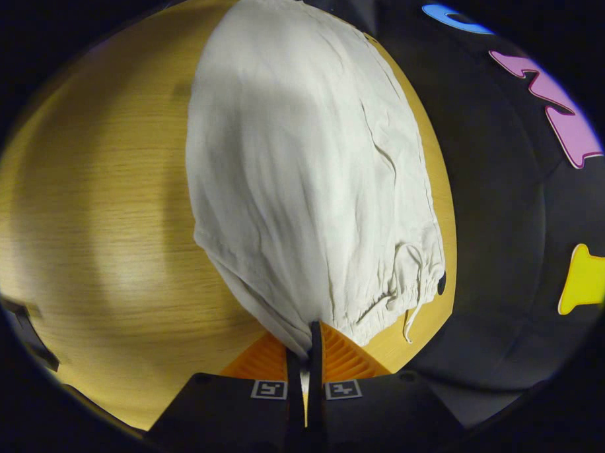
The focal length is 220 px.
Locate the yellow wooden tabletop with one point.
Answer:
(96, 206)

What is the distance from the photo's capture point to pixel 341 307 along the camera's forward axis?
0.142 metres

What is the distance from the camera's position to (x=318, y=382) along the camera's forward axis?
6.0 cm

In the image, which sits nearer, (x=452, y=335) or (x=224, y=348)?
(x=224, y=348)

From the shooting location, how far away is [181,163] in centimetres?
9.9

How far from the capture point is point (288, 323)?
111 mm

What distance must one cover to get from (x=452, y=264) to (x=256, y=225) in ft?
1.481

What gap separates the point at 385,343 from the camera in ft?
0.679

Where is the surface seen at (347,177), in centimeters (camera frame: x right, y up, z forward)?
(3.4, 4.3, 15.6)

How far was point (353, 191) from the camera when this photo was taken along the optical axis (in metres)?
0.159

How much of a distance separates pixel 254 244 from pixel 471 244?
1.610 ft

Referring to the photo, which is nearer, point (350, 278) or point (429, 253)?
point (350, 278)

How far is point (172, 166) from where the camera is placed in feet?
0.315

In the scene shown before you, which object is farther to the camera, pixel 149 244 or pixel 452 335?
pixel 452 335

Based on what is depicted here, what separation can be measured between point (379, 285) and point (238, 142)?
6.62 inches

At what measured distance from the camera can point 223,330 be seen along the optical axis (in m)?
0.107

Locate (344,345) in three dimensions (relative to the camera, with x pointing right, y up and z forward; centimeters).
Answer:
(2.2, -7.0, 9.1)

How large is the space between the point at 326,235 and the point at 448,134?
0.494 metres
